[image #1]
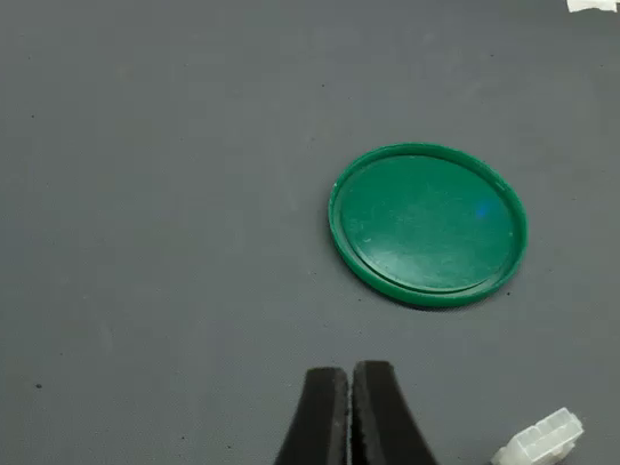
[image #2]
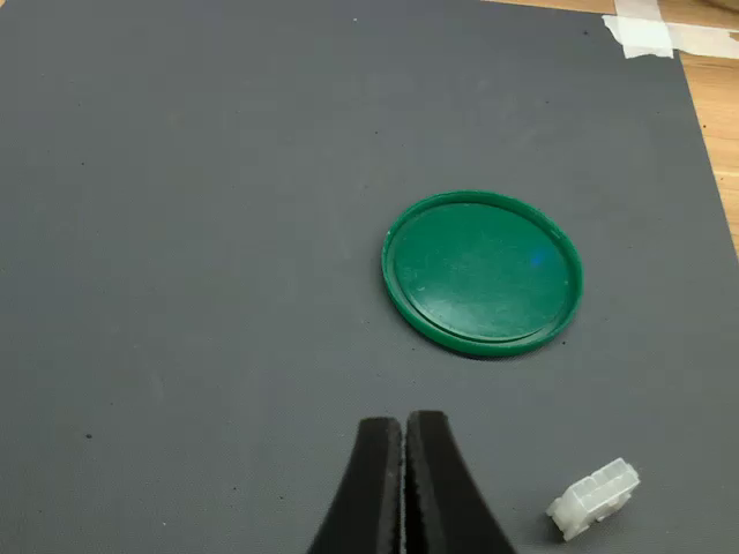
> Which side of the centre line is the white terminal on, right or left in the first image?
right
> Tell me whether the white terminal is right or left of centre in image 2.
right
